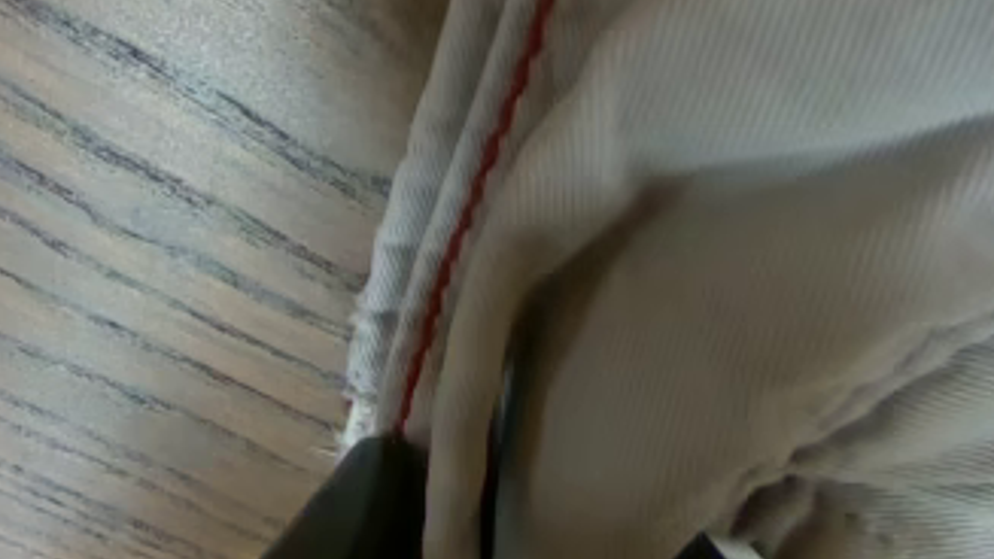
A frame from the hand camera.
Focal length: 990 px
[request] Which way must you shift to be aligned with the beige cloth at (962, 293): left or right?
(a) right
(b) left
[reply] a
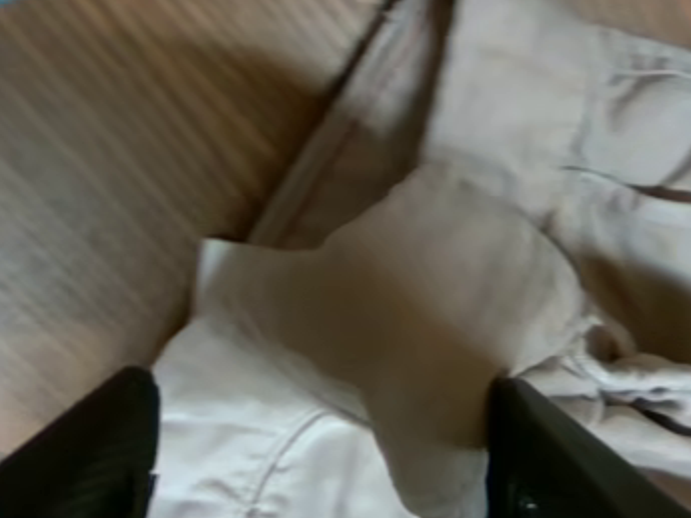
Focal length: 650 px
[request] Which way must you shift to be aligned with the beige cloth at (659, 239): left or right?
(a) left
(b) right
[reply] b
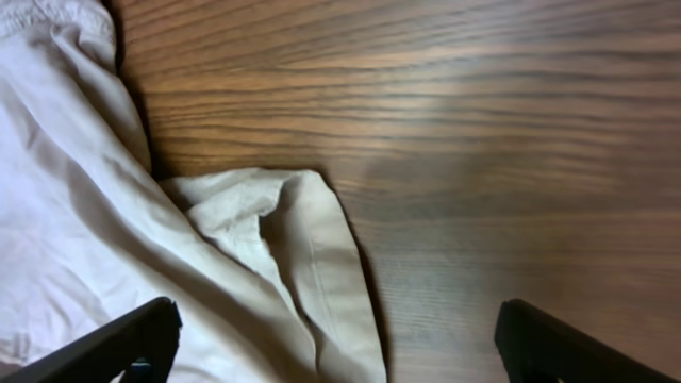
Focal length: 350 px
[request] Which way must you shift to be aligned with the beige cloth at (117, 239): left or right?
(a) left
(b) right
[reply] a
